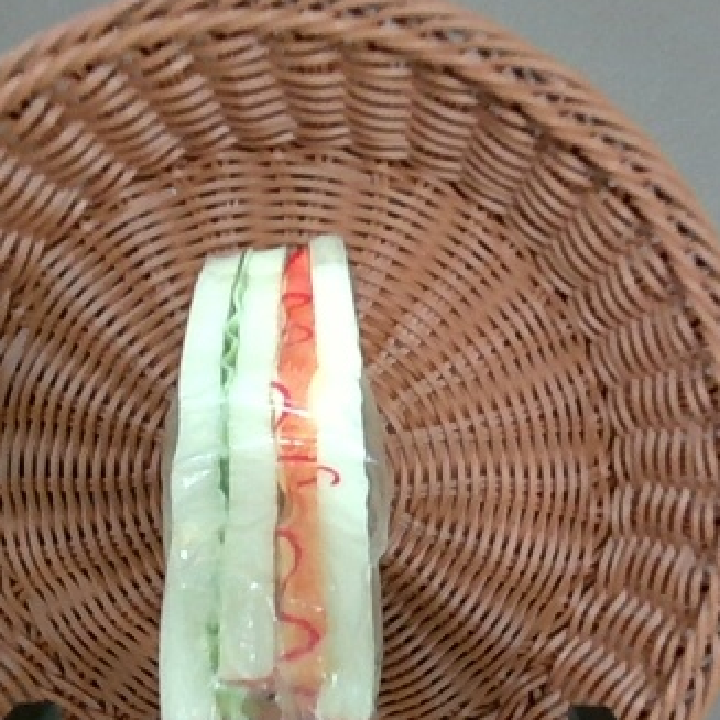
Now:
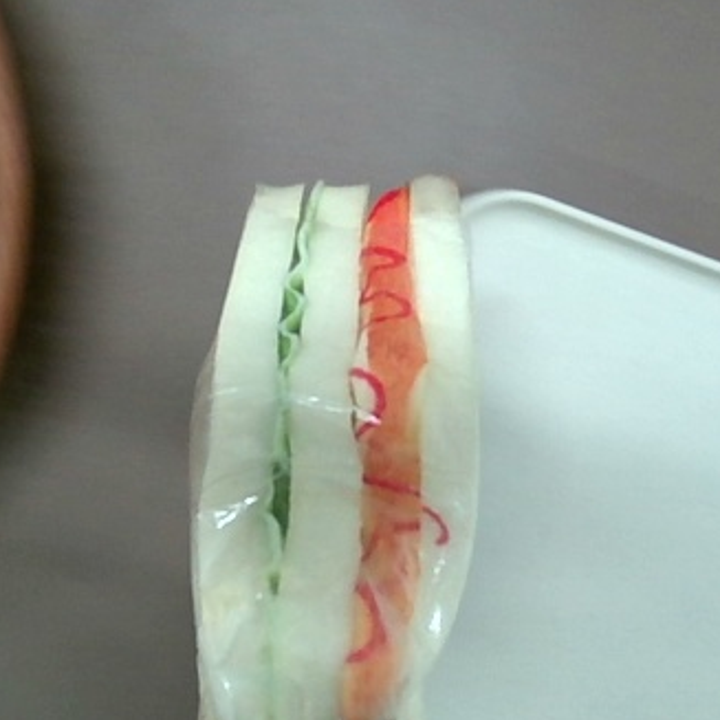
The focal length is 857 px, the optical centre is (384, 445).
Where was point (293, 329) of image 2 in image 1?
moved
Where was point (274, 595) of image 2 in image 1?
moved
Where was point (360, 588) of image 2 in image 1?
moved
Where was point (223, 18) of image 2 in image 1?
out of view
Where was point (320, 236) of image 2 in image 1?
moved
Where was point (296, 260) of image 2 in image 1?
moved
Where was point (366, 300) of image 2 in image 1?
moved
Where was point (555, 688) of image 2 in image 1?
out of view
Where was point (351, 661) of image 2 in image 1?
moved
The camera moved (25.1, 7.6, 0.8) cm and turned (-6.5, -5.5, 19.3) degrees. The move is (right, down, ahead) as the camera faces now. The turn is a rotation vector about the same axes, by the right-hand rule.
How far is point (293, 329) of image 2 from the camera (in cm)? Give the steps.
Match in image 1: it moved, so can't triangulate
Depth by eye: about 15.8 cm
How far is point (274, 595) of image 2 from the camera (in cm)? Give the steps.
Match in image 1: it moved, so can't triangulate
Depth by eye: about 13.3 cm
